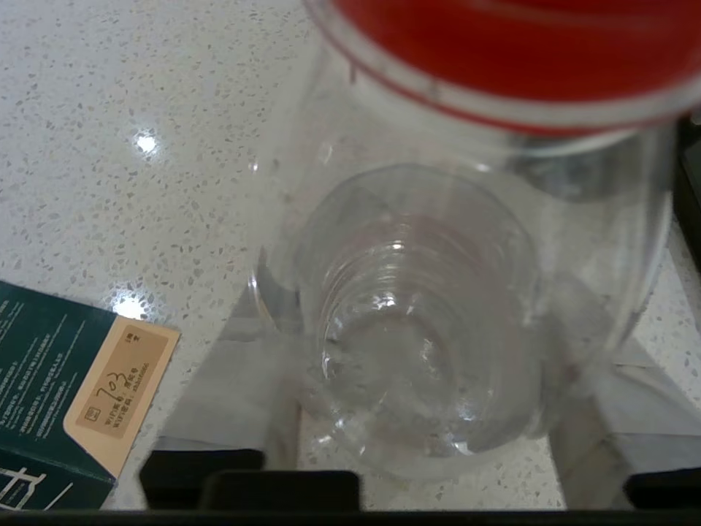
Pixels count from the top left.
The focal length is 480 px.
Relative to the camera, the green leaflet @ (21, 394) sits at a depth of 20.8 centimetres.
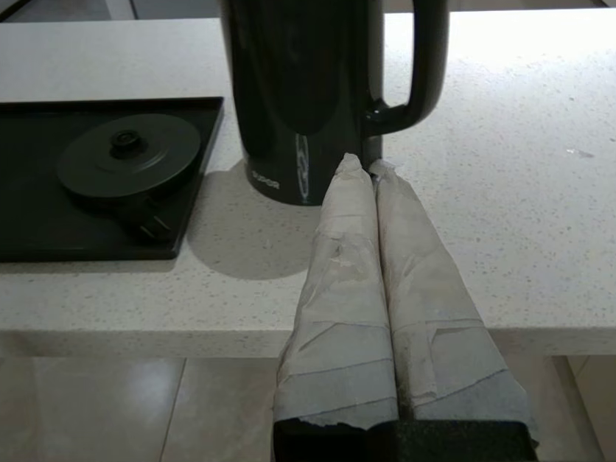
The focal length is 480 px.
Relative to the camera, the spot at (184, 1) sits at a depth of 190.0 centimetres.
